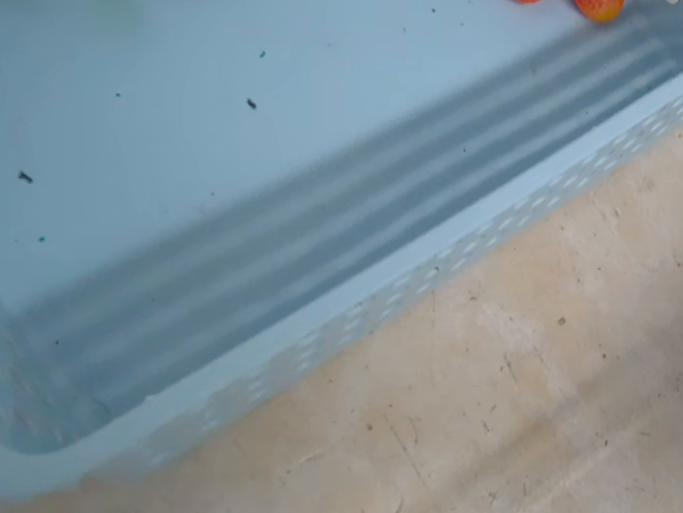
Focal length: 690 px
Relative to the camera, point [287, 240] sits at a depth of 9.6 inches.
The camera depth at point [202, 510] is 8.6 inches.
Seen from the camera, point [464, 299] lies at a depth of 9.7 inches.
Of the two, point [374, 416] and point [614, 53], the farther is point [614, 53].
